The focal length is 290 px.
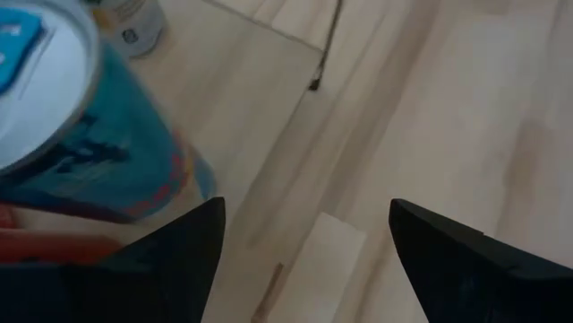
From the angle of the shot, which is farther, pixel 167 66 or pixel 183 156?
pixel 167 66

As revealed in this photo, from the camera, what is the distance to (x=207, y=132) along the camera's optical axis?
201mm

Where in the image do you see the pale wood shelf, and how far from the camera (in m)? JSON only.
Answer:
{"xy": [242, 90], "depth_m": 0.212}

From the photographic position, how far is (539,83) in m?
0.278

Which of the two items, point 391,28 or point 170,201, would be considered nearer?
point 170,201

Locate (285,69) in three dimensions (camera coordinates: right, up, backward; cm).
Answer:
(-0.2, 7.1, -21.8)

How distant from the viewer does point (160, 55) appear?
217mm

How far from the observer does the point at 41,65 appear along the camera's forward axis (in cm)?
6.1

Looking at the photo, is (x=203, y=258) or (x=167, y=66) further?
(x=167, y=66)

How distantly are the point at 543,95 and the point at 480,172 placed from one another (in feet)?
0.358

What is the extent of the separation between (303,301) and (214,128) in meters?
0.143

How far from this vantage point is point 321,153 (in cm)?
24.9

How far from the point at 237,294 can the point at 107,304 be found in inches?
7.45

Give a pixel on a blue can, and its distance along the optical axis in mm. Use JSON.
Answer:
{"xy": [81, 135], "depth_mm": 62}

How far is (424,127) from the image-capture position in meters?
0.260

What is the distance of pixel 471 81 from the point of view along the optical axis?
0.907 feet

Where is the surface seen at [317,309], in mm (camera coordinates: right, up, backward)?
(22, -107, -214)

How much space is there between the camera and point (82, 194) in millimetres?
77

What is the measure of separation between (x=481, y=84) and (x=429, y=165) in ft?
0.338
